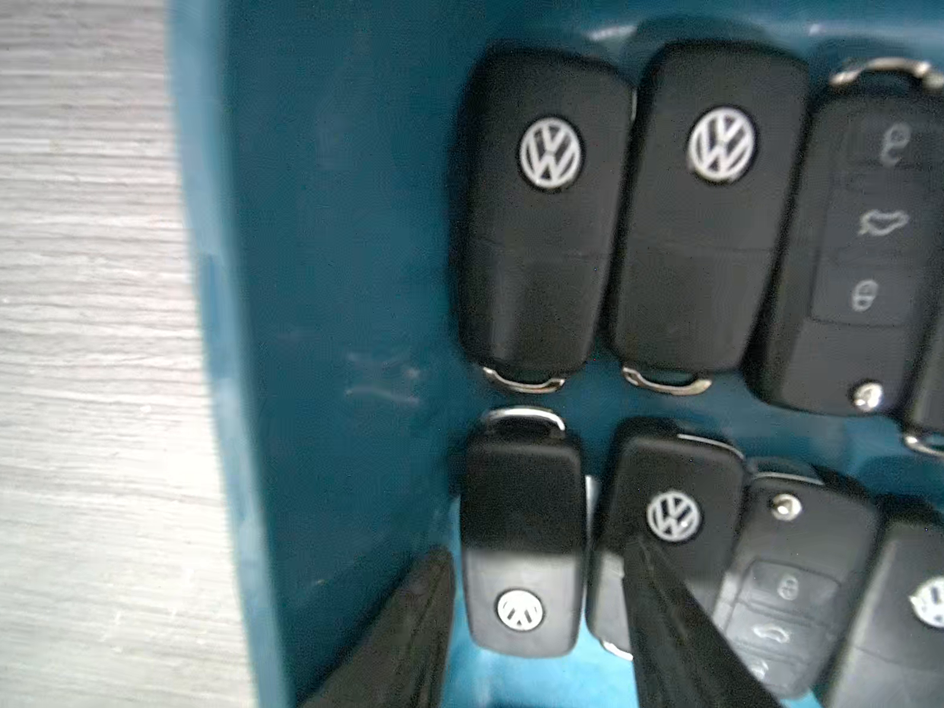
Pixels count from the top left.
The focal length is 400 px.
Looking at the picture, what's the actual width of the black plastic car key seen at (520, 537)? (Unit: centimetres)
~3.4 centimetres.
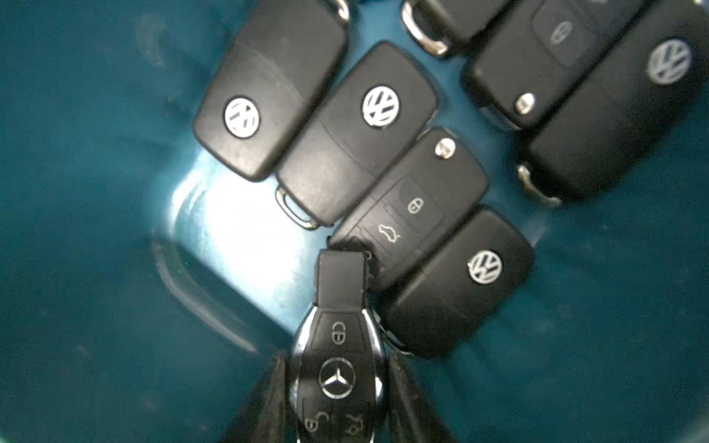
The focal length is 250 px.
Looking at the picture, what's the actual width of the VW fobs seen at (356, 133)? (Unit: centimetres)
~3.1 centimetres.
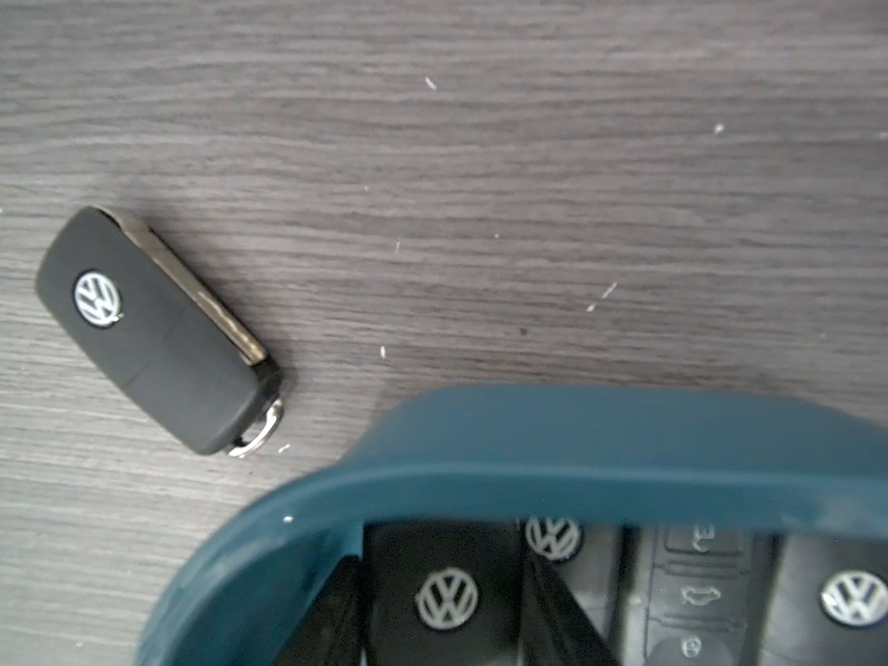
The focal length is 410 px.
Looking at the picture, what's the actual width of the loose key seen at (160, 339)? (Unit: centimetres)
~3.4 centimetres.
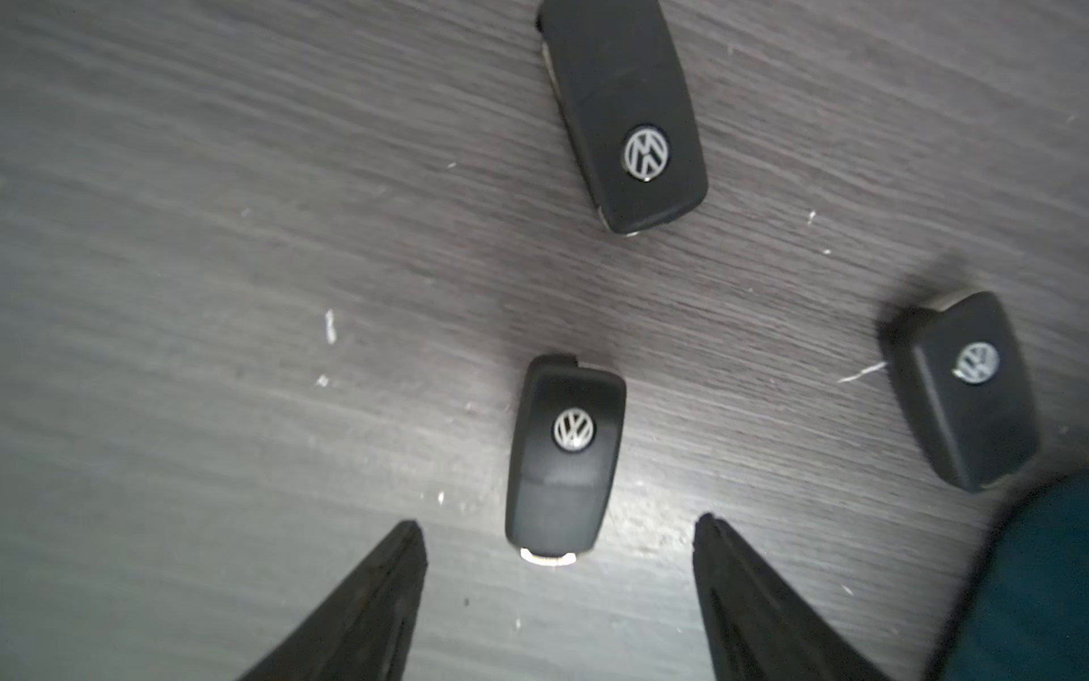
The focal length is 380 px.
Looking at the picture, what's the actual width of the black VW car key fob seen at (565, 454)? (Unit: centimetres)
~3.4 centimetres.
